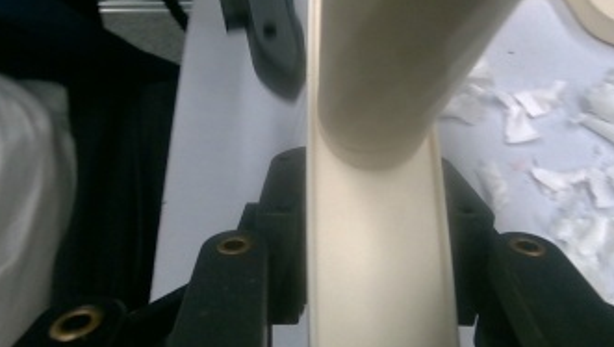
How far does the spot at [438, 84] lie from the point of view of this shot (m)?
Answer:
0.068 m.
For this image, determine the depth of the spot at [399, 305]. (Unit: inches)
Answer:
2.8 in.
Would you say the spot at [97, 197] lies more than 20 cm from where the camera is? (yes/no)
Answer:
Yes.
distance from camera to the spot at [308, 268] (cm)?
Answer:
7.6 cm.
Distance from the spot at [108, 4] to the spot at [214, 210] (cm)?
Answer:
128.1 cm.
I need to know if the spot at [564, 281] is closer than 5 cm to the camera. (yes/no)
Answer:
No.
